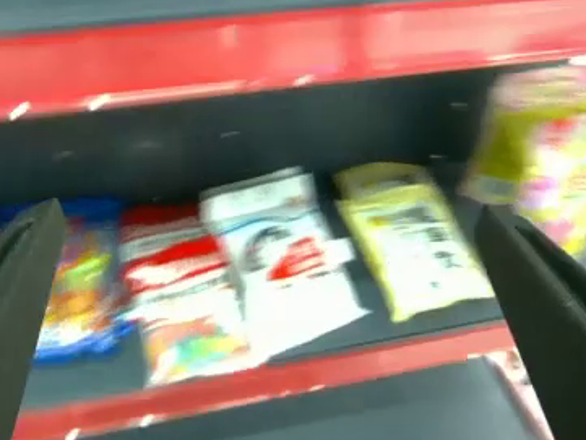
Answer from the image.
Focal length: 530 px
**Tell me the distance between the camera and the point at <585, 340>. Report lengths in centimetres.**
About 9.4 centimetres.

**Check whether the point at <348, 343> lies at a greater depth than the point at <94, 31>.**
Yes.

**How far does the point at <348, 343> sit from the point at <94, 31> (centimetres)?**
Best guess: 46.4 centimetres.

